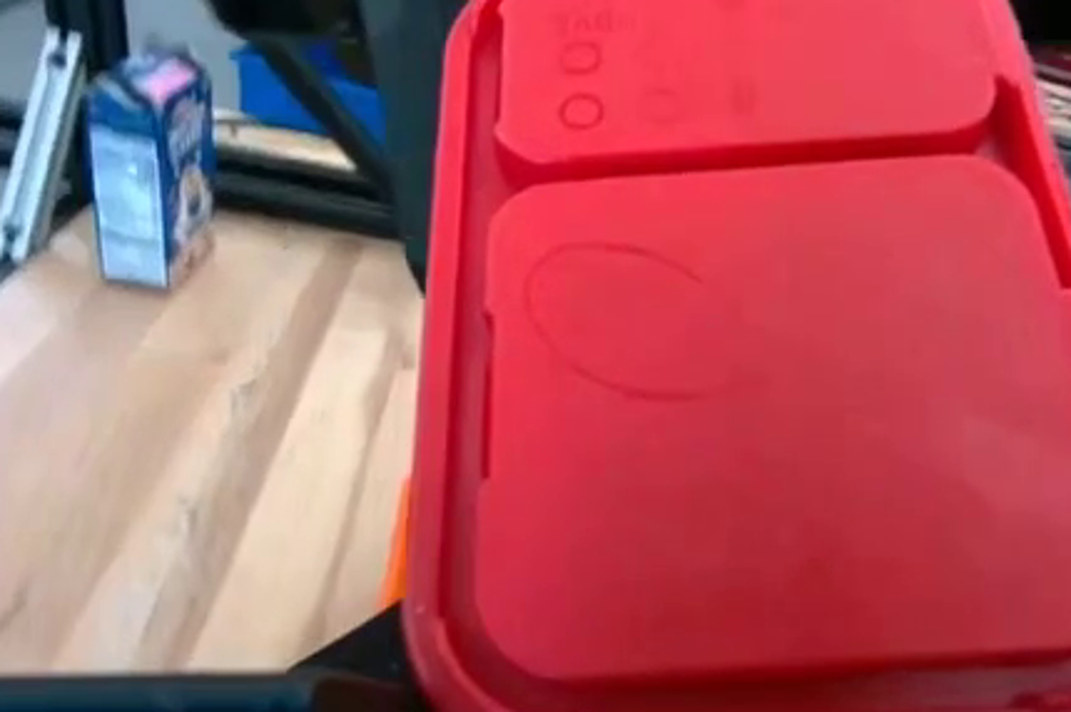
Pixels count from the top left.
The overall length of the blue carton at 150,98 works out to 13.3 centimetres.
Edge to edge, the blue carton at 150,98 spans 7.2 centimetres.
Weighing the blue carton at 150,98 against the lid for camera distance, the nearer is the lid.
